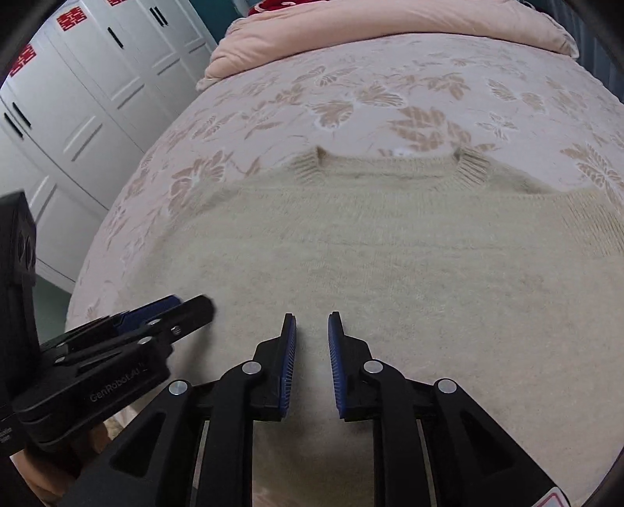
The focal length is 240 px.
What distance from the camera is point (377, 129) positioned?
25.1 cm

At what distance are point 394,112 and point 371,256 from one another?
232 mm

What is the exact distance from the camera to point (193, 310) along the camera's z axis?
134 millimetres

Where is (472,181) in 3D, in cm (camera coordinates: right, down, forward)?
(13.6, -6.9, 16.6)

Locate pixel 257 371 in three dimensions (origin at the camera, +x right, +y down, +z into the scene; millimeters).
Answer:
(-19, 37, 75)

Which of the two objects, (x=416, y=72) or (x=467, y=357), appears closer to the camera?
(x=467, y=357)

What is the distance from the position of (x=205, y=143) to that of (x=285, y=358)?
45.9cm

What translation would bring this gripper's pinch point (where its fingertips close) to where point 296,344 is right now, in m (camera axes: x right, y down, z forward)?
(-0.011, 0.010, 0.003)

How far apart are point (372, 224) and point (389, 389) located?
12.5cm

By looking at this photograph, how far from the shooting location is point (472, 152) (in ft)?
0.571

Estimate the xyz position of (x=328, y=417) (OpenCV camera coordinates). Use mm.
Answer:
(8, 81, 108)

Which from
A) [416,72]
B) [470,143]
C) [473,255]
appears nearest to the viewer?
[473,255]

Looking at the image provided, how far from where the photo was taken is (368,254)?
0.153 meters

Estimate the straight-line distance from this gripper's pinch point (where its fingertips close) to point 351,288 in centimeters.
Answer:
3.3

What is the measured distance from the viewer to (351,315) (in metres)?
0.134

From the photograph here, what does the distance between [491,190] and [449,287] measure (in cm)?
10.6

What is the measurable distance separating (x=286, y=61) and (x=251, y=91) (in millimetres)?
254

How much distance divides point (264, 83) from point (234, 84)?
21.1cm

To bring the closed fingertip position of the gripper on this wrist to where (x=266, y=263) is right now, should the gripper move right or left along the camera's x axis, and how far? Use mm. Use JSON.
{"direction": "left", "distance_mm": 35}

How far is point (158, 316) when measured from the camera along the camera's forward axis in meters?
0.114

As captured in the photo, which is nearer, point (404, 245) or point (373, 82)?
point (404, 245)

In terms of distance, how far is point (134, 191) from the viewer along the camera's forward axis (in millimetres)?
434

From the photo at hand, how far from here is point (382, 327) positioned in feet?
0.410

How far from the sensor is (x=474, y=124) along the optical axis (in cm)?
21.0

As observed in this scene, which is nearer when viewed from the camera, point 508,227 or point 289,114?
point 508,227

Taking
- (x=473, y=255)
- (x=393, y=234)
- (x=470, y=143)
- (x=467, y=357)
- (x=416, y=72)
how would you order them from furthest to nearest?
(x=416, y=72) > (x=470, y=143) > (x=393, y=234) > (x=473, y=255) > (x=467, y=357)

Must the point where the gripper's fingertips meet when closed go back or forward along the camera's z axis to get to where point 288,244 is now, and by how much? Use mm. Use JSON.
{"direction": "forward", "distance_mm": 47}
